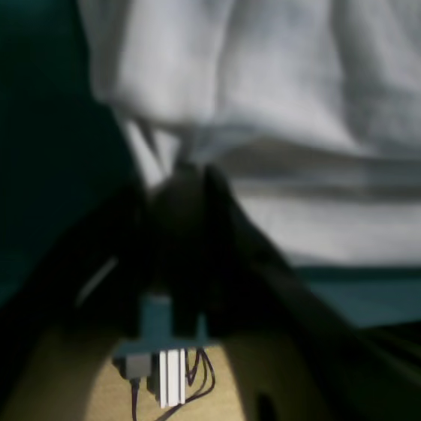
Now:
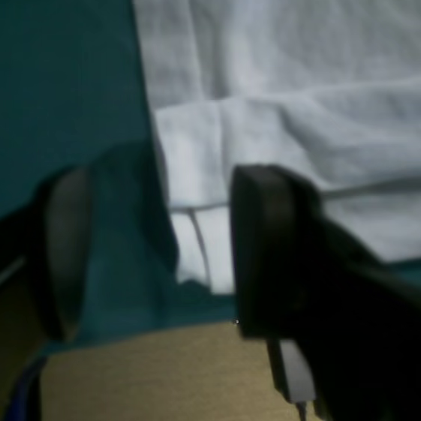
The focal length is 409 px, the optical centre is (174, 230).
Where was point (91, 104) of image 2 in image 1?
out of view
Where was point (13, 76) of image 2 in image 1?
out of view
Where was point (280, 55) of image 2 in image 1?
out of view
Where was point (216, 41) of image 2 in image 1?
out of view
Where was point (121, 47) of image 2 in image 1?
out of view
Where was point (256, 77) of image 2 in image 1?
out of view
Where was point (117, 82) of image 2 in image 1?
out of view
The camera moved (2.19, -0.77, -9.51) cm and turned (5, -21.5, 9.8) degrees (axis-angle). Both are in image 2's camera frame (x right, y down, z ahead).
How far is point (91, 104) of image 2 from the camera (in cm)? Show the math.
In image 1: out of view, so can't triangulate
Estimated depth ≈ 20.9 cm
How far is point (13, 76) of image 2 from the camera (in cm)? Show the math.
In image 1: out of view, so can't triangulate
Estimated depth ≈ 21.0 cm
